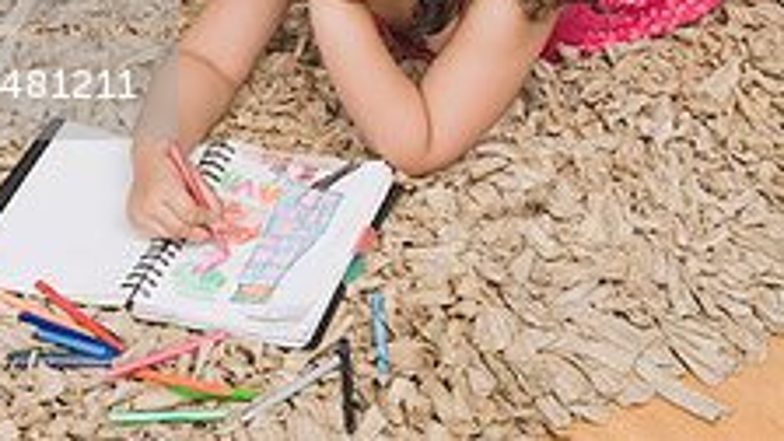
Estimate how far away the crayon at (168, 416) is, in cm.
363.3
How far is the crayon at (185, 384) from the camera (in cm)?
366.0
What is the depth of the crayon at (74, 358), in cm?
369.8
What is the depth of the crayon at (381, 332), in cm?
371.2
